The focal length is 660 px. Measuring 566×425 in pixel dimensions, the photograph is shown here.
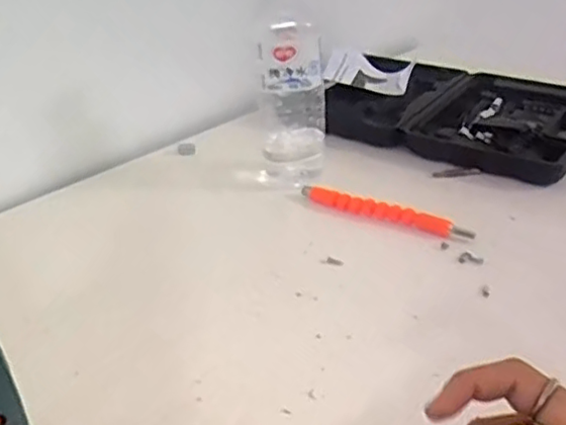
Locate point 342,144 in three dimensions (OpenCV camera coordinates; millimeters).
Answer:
(64, -74, 714)

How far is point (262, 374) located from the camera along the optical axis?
17.59 inches

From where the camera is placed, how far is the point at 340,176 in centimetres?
65.0

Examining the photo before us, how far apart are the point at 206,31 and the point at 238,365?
1.062 feet

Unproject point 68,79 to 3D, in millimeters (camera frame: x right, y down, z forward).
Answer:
(-214, -133, 656)

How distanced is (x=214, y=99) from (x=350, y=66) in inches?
8.82

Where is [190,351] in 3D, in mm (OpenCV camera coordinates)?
(-66, 99, 470)

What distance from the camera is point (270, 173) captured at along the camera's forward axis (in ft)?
2.173

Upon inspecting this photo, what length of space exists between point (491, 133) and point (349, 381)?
354mm

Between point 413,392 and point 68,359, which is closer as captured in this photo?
point 413,392

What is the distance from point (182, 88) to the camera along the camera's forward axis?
662 millimetres

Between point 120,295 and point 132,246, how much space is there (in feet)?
0.215

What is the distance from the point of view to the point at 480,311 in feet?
1.607

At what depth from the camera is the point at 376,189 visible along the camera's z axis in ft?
2.120

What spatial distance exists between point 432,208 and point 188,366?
263mm

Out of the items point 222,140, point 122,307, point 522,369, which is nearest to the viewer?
point 522,369

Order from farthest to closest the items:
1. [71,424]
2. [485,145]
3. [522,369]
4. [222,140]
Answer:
[222,140]
[485,145]
[71,424]
[522,369]

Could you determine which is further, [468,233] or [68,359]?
[468,233]

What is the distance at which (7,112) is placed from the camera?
2.161 feet

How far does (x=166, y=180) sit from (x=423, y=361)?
339 millimetres

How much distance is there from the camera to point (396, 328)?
1.564 ft

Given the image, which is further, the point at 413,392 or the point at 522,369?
the point at 413,392

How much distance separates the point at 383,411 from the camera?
1.355 ft
